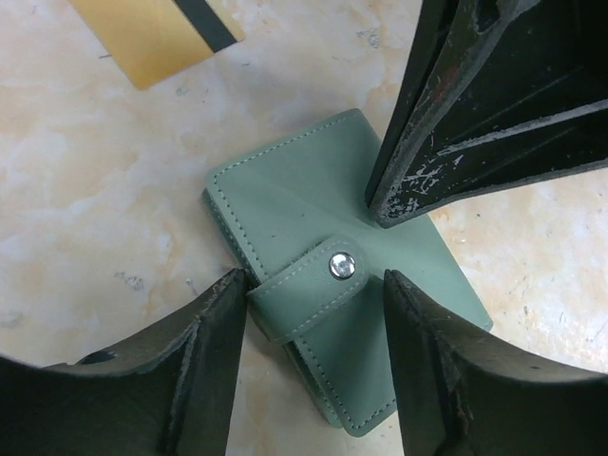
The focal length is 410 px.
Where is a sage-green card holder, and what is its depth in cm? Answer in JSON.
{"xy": [283, 195], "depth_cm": 14.9}
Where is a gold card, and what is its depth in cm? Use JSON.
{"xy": [161, 35], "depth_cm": 17.2}
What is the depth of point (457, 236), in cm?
18.7
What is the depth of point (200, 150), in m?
0.165
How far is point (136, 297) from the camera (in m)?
0.147
